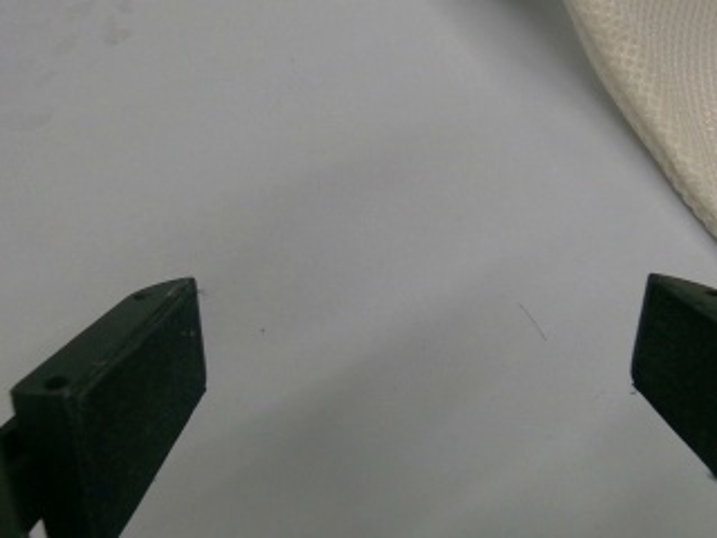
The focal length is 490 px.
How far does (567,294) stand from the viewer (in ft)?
0.495

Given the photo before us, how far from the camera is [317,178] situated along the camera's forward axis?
17.5 cm

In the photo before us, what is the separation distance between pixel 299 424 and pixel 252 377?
2.0 centimetres

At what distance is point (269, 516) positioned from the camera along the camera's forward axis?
125 millimetres

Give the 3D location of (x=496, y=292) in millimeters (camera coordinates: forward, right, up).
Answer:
(152, 43, -7)

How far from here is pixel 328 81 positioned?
0.650ft

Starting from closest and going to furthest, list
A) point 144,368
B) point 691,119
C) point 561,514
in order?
point 144,368 → point 561,514 → point 691,119

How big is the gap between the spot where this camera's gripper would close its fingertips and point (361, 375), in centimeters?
3.8

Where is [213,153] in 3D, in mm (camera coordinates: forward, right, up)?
(183, -54, 43)

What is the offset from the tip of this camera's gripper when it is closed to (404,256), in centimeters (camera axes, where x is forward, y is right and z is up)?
(4.6, 0.3, 1.2)

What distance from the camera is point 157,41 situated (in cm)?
21.4

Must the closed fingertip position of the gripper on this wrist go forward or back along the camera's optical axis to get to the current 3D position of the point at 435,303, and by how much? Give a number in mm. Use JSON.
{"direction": "forward", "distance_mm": 37}

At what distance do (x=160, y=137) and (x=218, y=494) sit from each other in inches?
5.14

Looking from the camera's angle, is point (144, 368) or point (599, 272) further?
point (599, 272)

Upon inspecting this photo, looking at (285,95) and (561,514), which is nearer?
(561,514)

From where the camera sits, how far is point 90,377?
63mm

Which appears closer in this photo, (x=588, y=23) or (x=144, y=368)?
(x=144, y=368)

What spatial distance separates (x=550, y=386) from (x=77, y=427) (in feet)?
0.391

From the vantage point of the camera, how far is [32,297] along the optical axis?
158mm

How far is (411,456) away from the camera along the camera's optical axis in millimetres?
131

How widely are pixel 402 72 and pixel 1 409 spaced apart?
7.11 inches

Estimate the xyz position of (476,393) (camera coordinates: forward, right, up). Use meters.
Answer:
(0.138, 0.034, -0.035)

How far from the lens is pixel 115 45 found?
0.702 ft

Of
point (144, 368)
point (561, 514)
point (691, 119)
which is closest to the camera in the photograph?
point (144, 368)

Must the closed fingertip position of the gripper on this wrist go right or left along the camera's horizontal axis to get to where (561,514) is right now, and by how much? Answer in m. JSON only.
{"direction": "right", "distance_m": 0.040}

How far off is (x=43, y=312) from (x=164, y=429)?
0.102 m
